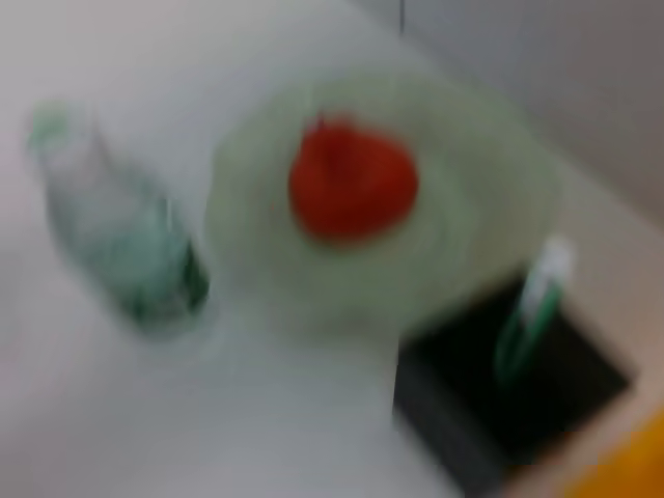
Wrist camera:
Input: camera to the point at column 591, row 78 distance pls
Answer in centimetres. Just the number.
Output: 39.9
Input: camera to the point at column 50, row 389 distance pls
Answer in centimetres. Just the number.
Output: 38.3
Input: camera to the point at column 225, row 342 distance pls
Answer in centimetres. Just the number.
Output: 39.4
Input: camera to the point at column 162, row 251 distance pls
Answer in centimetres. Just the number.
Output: 31.0
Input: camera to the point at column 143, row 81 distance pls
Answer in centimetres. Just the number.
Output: 53.8
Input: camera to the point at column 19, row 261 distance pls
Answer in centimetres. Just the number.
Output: 43.7
